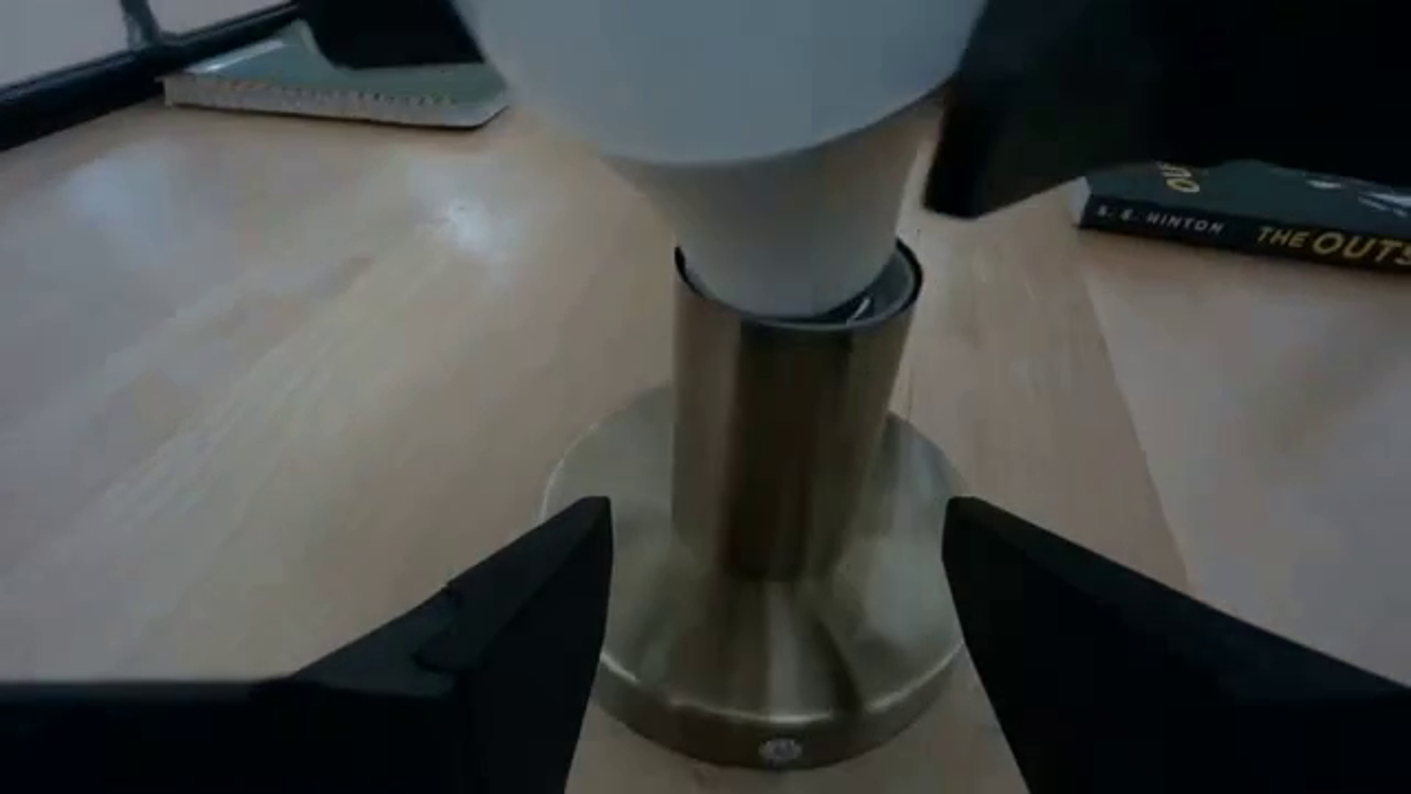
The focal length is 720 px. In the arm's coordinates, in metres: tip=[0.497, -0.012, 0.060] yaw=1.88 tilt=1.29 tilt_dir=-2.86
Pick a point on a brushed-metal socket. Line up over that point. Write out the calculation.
Brushed-metal socket: at (777, 442)
Going straight down, the gripper lands at: (748, 688)
Gap right in the image ≈ 0.001 m
Gap up in the image ≈ 0.017 m
Image right, in the arm's axes = (cos(yaw), sin(yaw)) = (cos(1.88), sin(1.88)) = (-0.304, 0.953)
Image up, in the arm's axes = (-sin(yaw), cos(yaw)) = (-0.953, -0.304)
Move = gap right × image right + gap up × image up = 0.001 × (-0.304, 0.953) + 0.017 × (-0.953, -0.304) = (-0.017, -0.004) m
New position = tip + move = (0.497, -0.012) + (-0.017, -0.004) = (0.480, -0.016) m
Distance to move = √((-0.017)² + (-0.004)²) = 0.017 m
Lined up before the move (within 0.02 m)? 0.017 < 0.02, so yes
